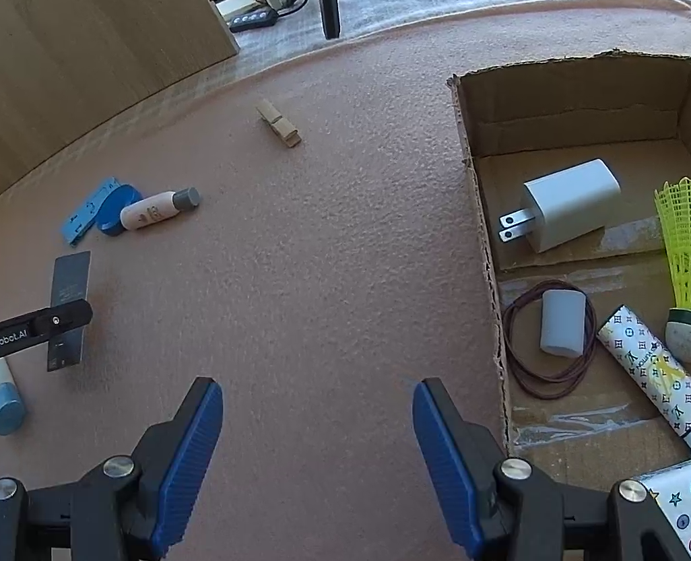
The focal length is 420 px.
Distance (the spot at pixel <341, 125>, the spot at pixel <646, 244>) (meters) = 0.207
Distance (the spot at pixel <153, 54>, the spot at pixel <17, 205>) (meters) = 0.279
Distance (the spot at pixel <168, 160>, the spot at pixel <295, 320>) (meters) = 0.206
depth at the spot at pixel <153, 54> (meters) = 0.362
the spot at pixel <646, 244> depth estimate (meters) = 0.167
